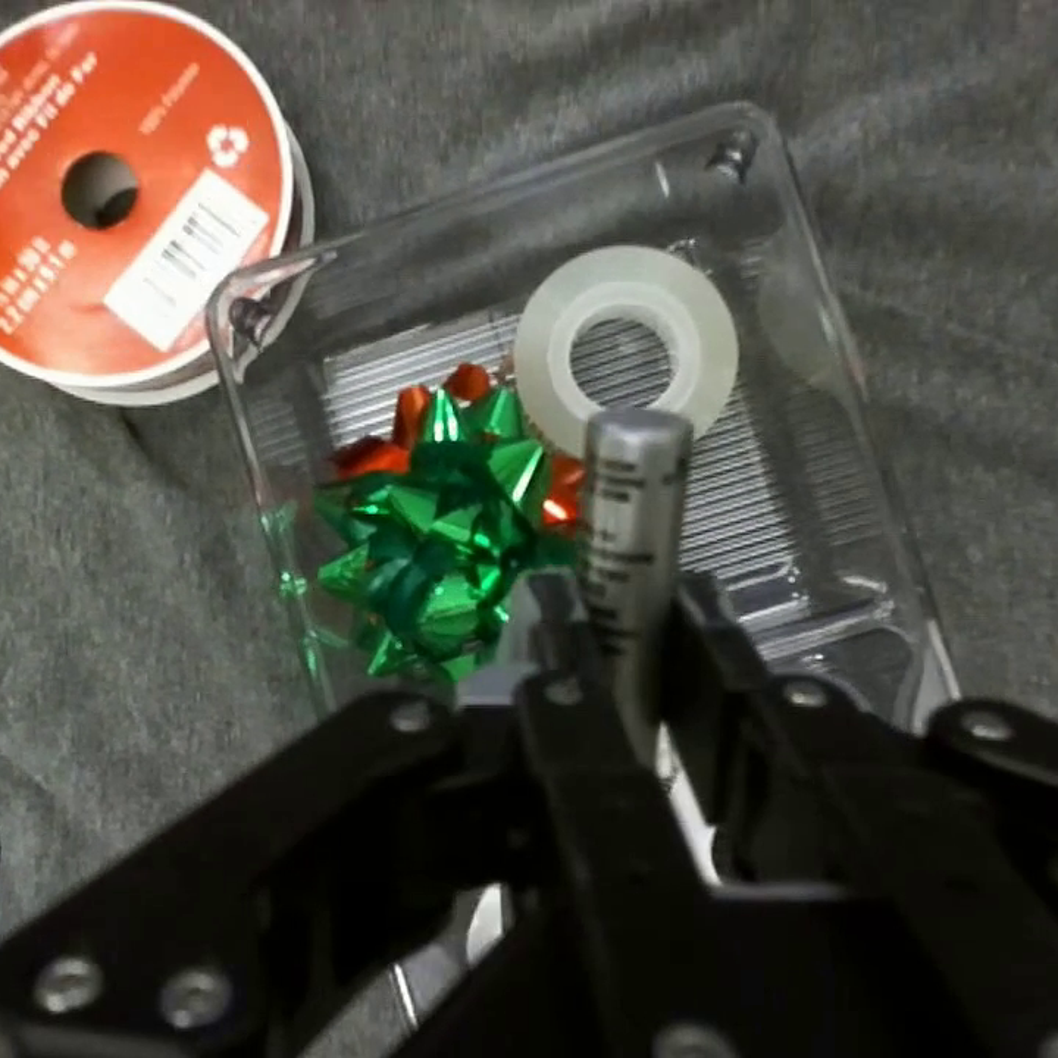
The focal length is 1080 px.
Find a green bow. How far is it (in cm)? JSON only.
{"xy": [448, 537], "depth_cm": 23.9}
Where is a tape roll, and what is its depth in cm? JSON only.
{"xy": [714, 331], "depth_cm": 26.5}
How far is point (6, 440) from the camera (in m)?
0.306
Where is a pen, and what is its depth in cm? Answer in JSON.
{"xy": [637, 492], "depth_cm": 14.7}
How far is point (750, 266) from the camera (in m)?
0.278
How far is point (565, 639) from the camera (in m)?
0.146
